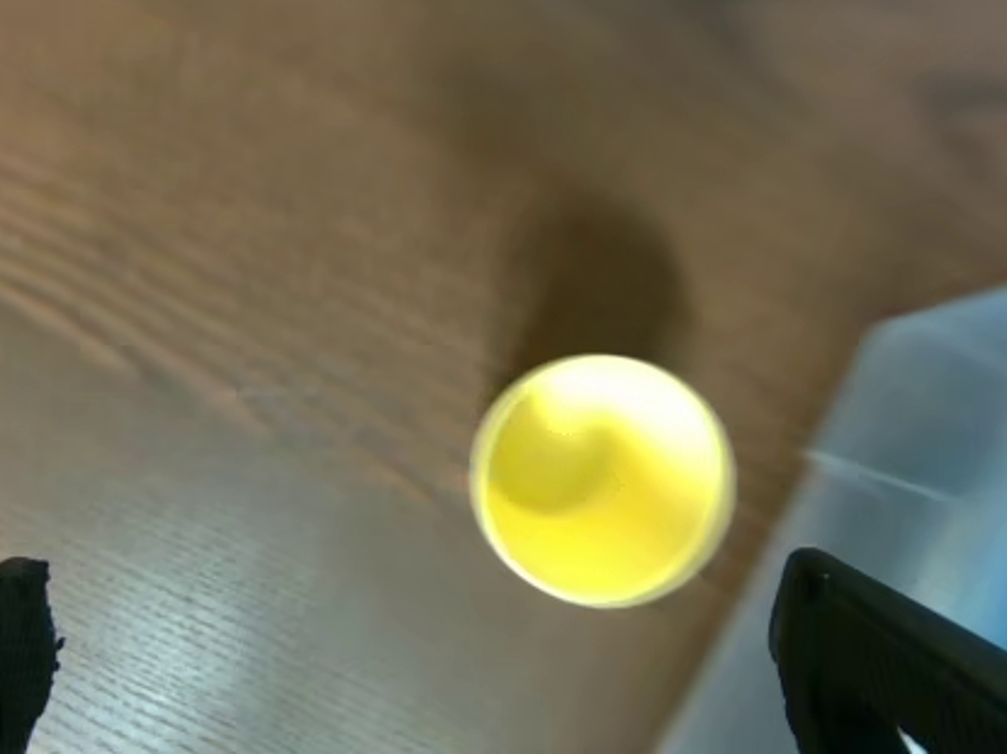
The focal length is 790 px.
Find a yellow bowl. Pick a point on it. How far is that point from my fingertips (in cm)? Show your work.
Where the fingertips would meet: at (389, 596), depth: about 9.5 cm
Yellow bowl: at (604, 487), depth: about 31.8 cm
Forward = object depth - fingertip depth = 31.8 - 9.5 = 22.3 cm
Right of the fingertips: about 8.4 cm
Down from the fingertips: about 3.5 cm
Total distance = sqrt(forward^2 + right^2 + down^2) = sqrt(22.3^2 + 8.4^2 + 3.5^2) = 24.1 cm
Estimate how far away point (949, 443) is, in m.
0.32
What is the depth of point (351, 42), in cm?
32.9
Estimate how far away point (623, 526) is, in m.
0.29
